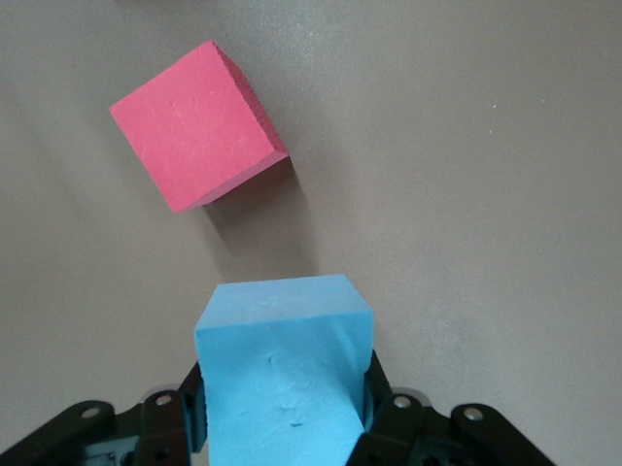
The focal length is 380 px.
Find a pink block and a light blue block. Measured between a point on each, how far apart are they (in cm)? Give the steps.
Pink block: pixel (197, 126), depth: about 18.3 cm
Light blue block: pixel (284, 345), depth: about 12.5 cm
Offset across the image: about 10.1 cm
Depth offset = 18.3 - 12.5 = 5.8 cm
Total distance = sqrt(offset across the image^2 + depth offset^2) = sqrt(10.1^2 + 5.8^2) = 11.6 cm
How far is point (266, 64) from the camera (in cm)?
23.2
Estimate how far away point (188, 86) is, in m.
0.179
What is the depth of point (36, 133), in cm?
24.7
